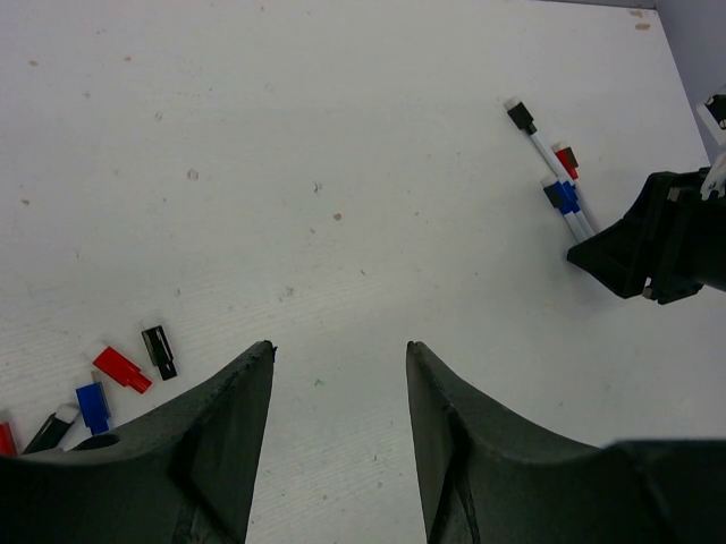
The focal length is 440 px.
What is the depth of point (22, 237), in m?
0.26
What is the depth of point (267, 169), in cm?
32.7
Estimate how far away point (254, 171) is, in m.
0.32
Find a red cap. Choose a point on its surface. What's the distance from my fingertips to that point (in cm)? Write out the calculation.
Where the fingertips would meet: at (345, 348), depth ≈ 14.8 cm
Red cap: at (109, 362), depth ≈ 25.8 cm
Forward = object depth - fingertip depth = 25.8 - 14.8 = 11.0 cm
Right of the fingertips ≈ -14.5 cm
Down from the fingertips ≈ 2.7 cm
Straight-line distance = √(forward² + right² + down²) = √(11.0² + (-14.5)² + 2.7²) = 18.4 cm
